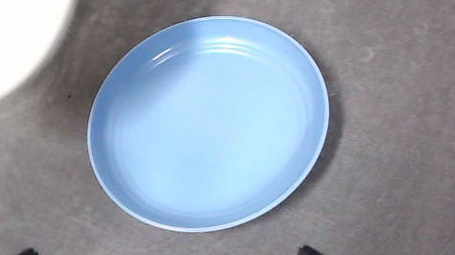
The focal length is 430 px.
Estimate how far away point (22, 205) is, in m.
0.396
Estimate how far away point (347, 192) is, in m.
0.324
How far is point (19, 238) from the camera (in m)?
0.383
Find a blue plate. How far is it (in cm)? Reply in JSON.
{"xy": [208, 125], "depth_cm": 37.1}
